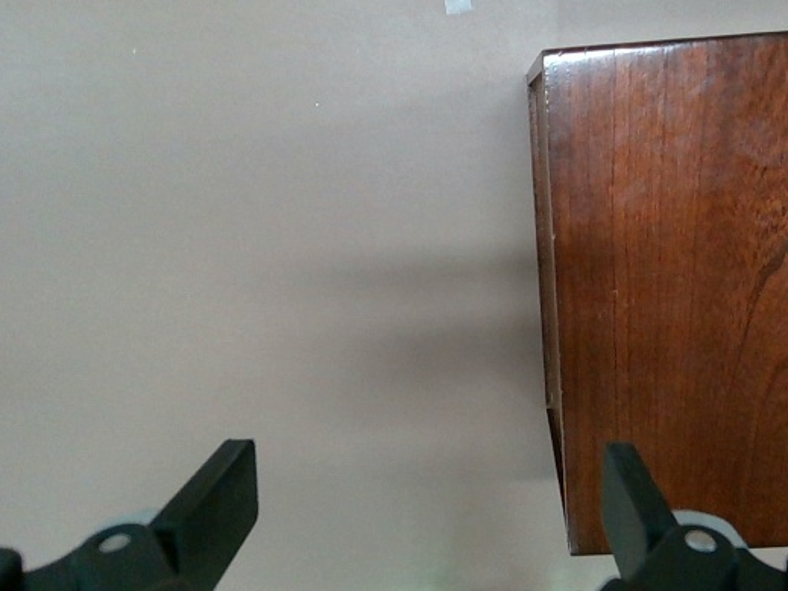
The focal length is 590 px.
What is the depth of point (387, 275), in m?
0.588
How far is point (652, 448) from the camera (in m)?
0.388
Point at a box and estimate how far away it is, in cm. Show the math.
Pixel: (752, 274)
Edges: (737, 37), (759, 545)
Span in the image = sqrt((759 - 737)^2 + (545 - 37)^2) = 508 px
Actual span ≈ 33.5 cm
Distance = focal length * actual span / span in the image = 590 * 33.5 / 508 = 38.9 cm
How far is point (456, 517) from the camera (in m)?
0.636
